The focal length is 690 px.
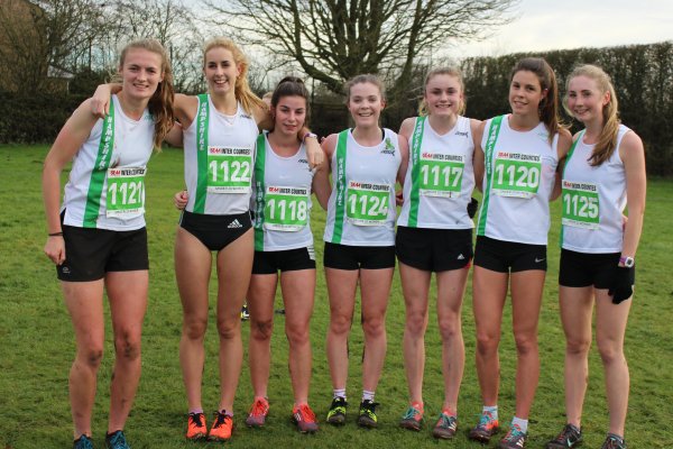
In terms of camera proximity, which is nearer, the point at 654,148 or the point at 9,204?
the point at 9,204

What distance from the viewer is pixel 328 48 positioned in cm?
1997

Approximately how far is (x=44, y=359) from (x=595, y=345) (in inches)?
170

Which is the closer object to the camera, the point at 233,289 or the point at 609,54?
the point at 233,289

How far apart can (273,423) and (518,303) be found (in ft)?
5.30

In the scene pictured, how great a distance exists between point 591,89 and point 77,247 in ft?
9.18

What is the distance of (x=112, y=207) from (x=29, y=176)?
12350mm

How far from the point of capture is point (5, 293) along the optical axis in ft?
22.0

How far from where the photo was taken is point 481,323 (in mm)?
3934

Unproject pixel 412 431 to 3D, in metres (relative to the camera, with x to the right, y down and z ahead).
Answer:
(0.44, 1.22, 4.07)

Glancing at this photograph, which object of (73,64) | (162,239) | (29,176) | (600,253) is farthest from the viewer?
(73,64)

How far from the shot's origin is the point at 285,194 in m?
4.01

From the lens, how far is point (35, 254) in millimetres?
8227

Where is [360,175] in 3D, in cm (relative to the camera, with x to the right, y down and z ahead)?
(14, -29, 405)

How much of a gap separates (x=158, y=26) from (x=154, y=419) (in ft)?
85.3

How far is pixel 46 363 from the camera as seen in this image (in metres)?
4.98

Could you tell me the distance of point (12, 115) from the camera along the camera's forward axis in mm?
22609

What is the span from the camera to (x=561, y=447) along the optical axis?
3854 mm

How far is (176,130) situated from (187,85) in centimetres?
2392

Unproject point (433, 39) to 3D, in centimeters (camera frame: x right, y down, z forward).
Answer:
(278, -529, 1988)

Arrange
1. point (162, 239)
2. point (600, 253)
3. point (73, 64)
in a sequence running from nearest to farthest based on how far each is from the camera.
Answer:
point (600, 253)
point (162, 239)
point (73, 64)

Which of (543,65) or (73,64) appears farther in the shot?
(73,64)

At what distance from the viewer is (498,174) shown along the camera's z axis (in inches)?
152
